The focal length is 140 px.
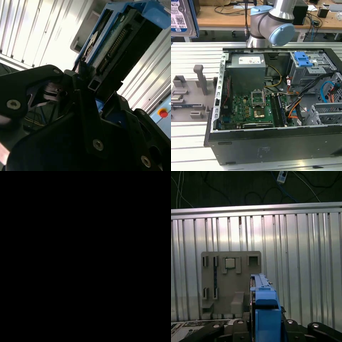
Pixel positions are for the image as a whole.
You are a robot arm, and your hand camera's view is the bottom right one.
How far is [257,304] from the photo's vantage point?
11.8 cm

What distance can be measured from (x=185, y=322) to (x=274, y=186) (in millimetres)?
1305

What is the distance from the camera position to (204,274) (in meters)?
0.48

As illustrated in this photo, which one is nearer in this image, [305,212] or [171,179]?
[305,212]

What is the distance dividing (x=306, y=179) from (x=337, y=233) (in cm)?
107.7

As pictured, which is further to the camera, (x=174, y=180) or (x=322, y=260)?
(x=174, y=180)

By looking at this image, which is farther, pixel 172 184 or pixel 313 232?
pixel 172 184

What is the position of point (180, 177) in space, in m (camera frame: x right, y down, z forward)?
(-0.714, -0.741, 1.307)

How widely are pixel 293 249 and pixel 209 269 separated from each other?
1.002 ft

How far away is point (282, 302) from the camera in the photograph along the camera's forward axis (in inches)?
19.89

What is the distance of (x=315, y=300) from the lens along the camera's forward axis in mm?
511

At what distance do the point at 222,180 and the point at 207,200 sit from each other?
0.22 metres

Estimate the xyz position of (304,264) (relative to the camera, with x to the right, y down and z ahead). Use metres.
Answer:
(0.172, 0.030, 0.510)

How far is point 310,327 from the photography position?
11.0 cm

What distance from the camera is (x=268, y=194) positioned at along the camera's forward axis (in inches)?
52.49

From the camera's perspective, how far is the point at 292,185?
4.419 feet

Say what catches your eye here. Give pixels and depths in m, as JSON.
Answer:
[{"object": "disk", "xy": [263, 302], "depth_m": 0.119}]

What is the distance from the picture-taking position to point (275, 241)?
508mm
